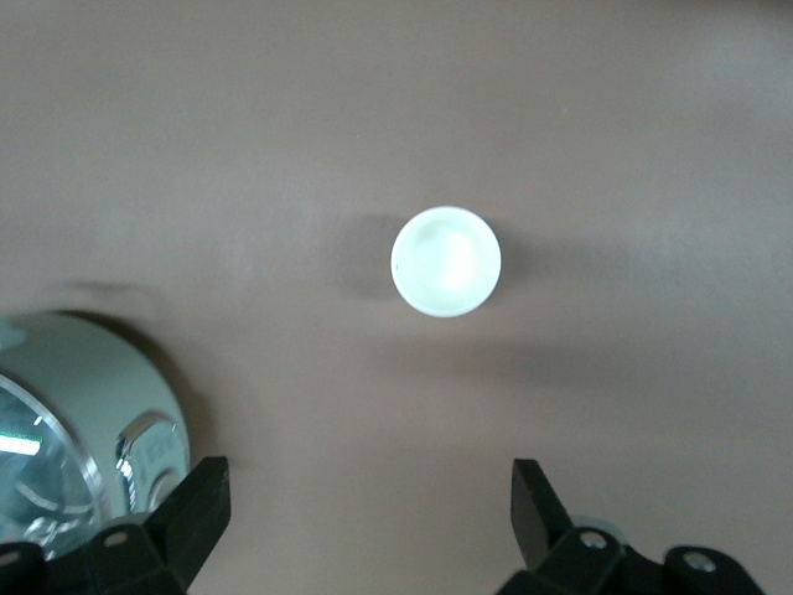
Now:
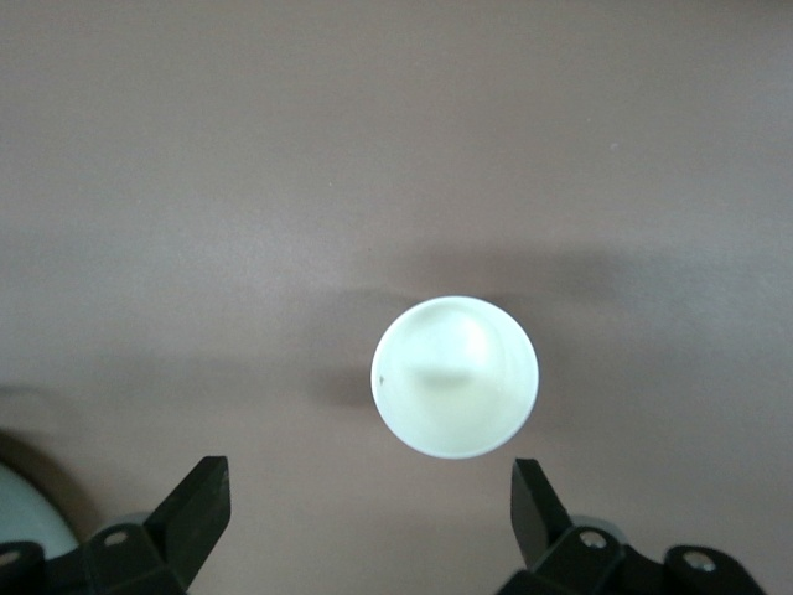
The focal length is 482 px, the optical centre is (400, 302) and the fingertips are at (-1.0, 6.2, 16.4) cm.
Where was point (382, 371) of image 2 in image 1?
[397, 261]
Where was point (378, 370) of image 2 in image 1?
[395, 260]
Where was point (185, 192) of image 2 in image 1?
[249, 139]
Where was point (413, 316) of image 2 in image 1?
[420, 223]
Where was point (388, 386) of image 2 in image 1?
[402, 271]
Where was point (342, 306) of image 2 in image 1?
[366, 227]
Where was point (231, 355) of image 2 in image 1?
[283, 262]
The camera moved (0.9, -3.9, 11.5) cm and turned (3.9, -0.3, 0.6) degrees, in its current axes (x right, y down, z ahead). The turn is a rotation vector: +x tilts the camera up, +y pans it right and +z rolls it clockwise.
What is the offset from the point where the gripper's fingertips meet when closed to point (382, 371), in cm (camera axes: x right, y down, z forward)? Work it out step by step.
Same point in image 1: (397, 261)
Lens distortion: small
Corrected for the turn = (397, 261) rotated by (-3.9, 0.3, -0.6) degrees = (399, 294)
Shift in y = 294 - 371 = -77 px
Pixels from centre = 294 - 302 = -8 px
Depth = (focal length * move down - pixels from centre * move ahead) / shift = (482 * (-3.9) - (-8) * 11.5) / (-77) = (-1879.8 - (-92)) / (-77) = -1787.8 / (-77) = 23.2 cm
Right of the camera = (x - centre x) * depth / focal length = (382 - 400) * 23.2 / 482 = -0.9 cm
Down from the camera = (y - centre y) * depth / focal length = (371 - 302) * 23.2 / 482 = 3.3 cm
From the fingertips = (right, down, depth) - fingertips = (-0.9, 3.3, 23.2) - (-1.0, 6.2, 16.4) = (0.1, -2.9, 6.8) cm
If I closed now, would that point be between the fingertips? no
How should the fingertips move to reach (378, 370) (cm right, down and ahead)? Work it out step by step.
Same point in image 1: (395, 260)
Lens distortion: small
Corrected for the turn = (395, 260) rotated by (-3.9, 0.3, -0.6) degrees = (397, 293)
Shift in y = 293 - 370 = -77 px
Pixels from centre = 293 - 302 = -9 px
Depth = (focal length * move down - pixels from centre * move ahead) / shift = (482 * (-3.9) - (-9) * 11.5) / (-77) = (-1879.8 - (-103.5)) / (-77) = -1776.3 / (-77) = 23.1 cm
Right of the camera = (x - centre x) * depth / focal length = (378 - 400) * 23.1 / 482 = -1.1 cm
Down from the camera = (y - centre y) * depth / focal length = (370 - 302) * 23.1 / 482 = 3.3 cm
From the fingertips = (right, down, depth) - fingertips = (-1.1, 3.3, 23.1) - (-1.0, 6.2, 16.4) = (-0.1, -2.9, 6.7) cm
If I closed now, would that point be between the fingertips? no
